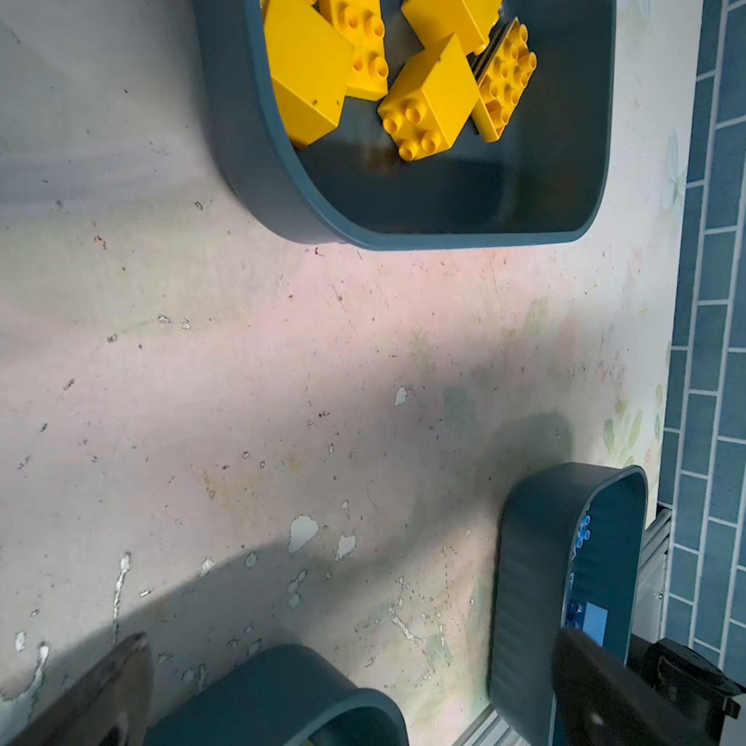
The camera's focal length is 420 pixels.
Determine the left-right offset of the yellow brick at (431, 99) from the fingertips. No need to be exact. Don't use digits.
right four centimetres

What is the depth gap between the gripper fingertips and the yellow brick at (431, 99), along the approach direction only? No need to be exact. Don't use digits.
nineteen centimetres

